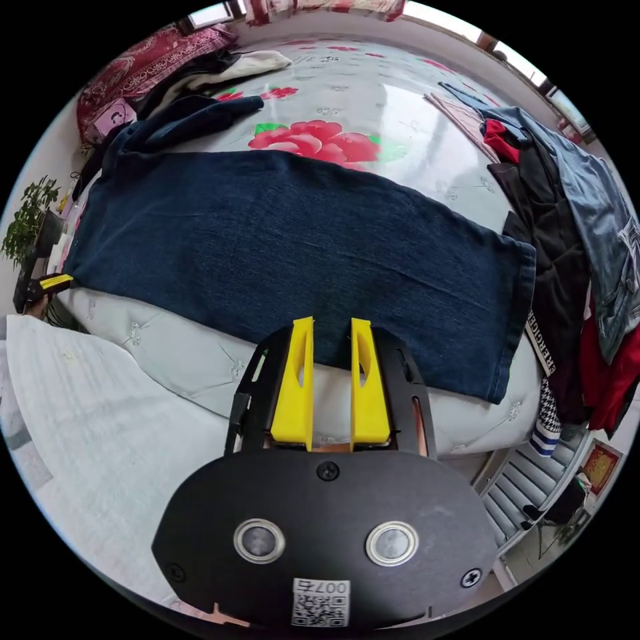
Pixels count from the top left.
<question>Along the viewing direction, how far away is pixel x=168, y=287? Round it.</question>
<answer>7 inches</answer>
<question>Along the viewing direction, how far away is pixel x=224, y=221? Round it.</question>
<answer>6 inches</answer>
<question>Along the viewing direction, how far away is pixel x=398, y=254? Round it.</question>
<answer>6 inches</answer>
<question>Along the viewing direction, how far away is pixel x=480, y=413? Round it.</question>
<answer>7 inches</answer>
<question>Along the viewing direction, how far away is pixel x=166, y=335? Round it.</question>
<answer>7 inches</answer>
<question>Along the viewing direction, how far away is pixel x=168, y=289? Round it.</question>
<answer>7 inches</answer>
